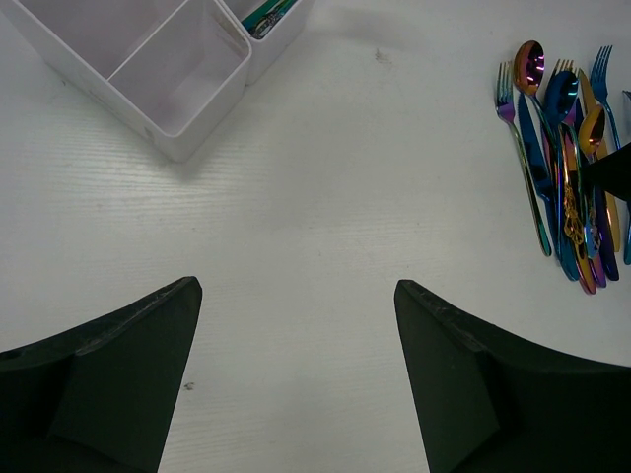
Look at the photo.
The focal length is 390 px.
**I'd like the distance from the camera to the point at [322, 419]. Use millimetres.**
~338 mm.

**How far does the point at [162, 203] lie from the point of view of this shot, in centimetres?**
~32.1 cm.

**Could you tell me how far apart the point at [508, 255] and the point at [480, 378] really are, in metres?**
~0.366 m.

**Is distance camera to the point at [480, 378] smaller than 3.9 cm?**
No.

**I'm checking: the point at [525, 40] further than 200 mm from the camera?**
Yes.

